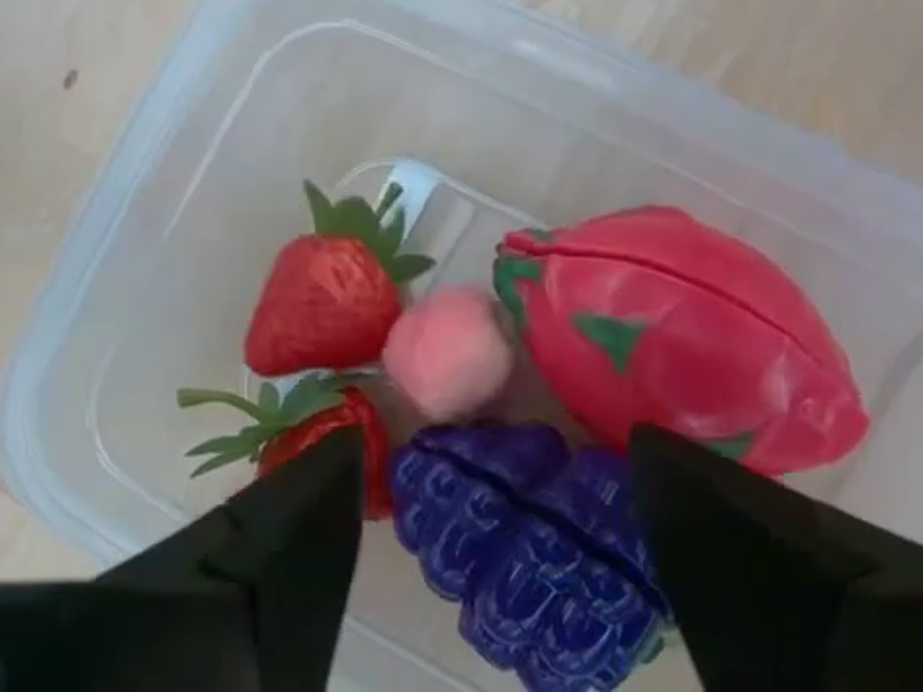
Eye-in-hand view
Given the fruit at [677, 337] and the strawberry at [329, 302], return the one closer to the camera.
the fruit

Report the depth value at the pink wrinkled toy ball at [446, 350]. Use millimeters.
125 mm

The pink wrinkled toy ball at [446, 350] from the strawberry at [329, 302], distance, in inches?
1.1 in

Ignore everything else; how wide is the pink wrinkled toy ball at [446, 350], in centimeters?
2.3 cm

